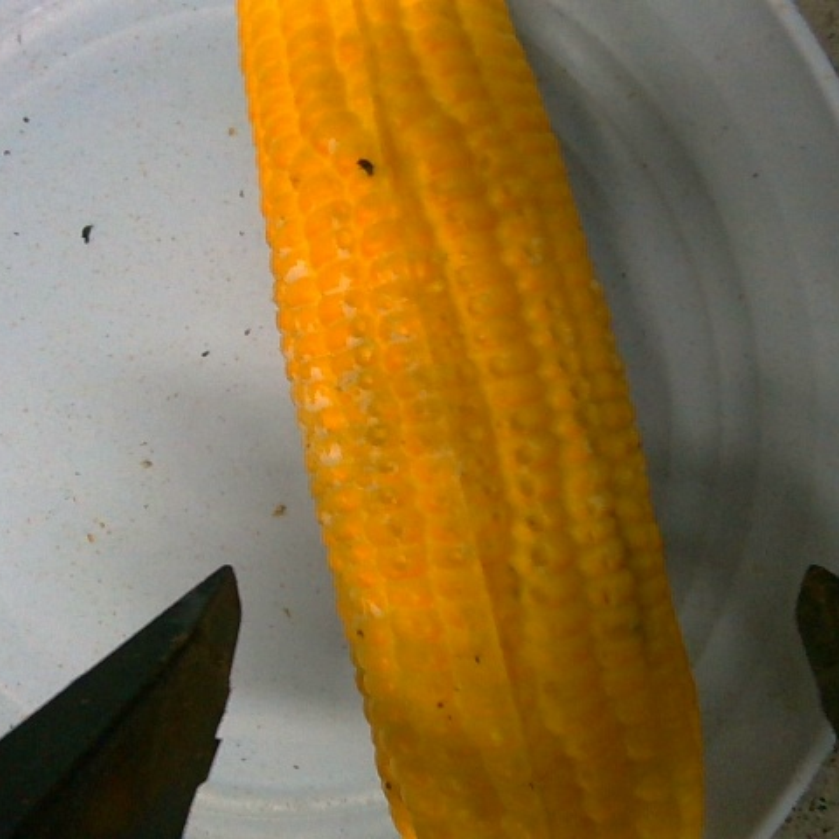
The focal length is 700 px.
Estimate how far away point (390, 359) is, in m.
0.09
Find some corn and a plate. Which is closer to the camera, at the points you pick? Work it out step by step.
Corn: at (472, 450), depth ≈ 8.3 cm
Plate: at (95, 446), depth ≈ 13.6 cm
Comparison: 8.3 < 13.6
Answer: corn
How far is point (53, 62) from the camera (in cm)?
12.8
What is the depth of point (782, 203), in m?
0.11
